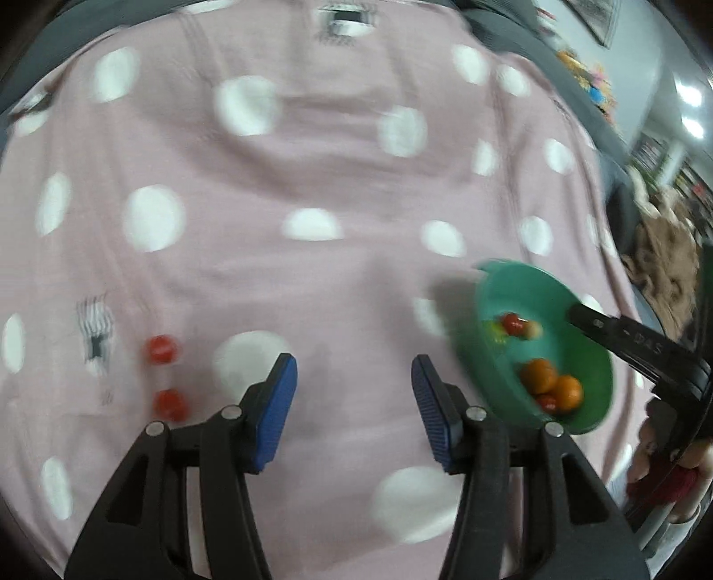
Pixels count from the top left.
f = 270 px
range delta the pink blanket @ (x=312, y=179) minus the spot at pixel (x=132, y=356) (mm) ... 145
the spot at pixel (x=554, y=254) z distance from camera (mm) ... 405
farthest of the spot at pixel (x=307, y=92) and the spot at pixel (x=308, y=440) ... spot at pixel (x=307, y=92)
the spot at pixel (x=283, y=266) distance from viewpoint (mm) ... 280
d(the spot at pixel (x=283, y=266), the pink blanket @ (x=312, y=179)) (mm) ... 115
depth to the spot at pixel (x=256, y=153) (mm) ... 258
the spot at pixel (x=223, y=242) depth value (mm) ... 264
